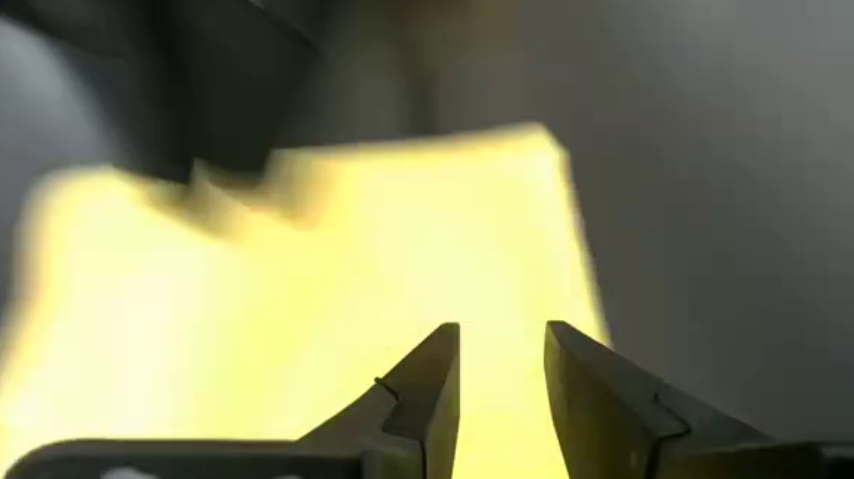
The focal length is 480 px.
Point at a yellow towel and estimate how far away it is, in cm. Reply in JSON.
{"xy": [215, 309], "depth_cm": 18.1}
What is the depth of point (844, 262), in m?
0.179
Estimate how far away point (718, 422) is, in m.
0.062
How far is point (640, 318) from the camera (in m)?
0.173
